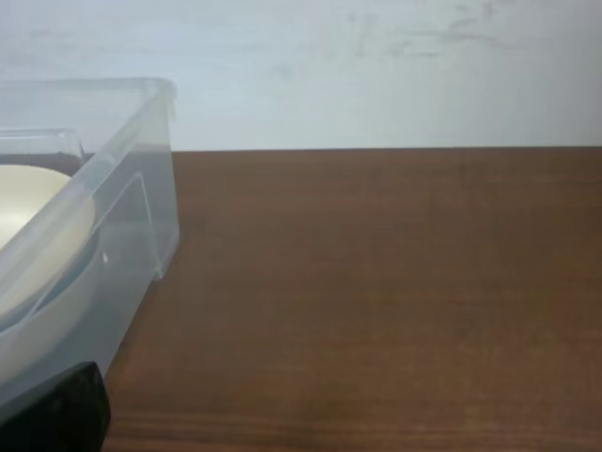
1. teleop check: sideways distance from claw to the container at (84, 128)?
8.8 inches to the left.
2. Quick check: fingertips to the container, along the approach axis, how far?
13.2 inches.
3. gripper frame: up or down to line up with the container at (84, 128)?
Down.
